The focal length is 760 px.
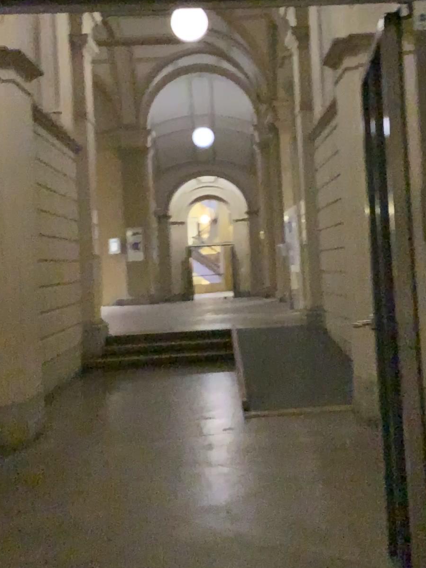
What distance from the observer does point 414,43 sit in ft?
7.72

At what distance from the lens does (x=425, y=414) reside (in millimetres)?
2420

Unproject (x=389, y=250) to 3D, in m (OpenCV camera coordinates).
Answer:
(0.64, -0.12, 2.74)

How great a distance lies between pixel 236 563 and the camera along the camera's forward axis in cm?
339

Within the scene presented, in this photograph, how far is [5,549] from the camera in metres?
3.70

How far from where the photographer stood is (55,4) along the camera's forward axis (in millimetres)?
2275

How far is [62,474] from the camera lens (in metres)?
4.86

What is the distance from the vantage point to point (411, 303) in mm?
2671

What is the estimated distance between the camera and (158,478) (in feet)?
15.5

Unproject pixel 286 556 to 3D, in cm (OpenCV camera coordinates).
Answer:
(33, 119, 342)

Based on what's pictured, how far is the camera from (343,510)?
3942mm
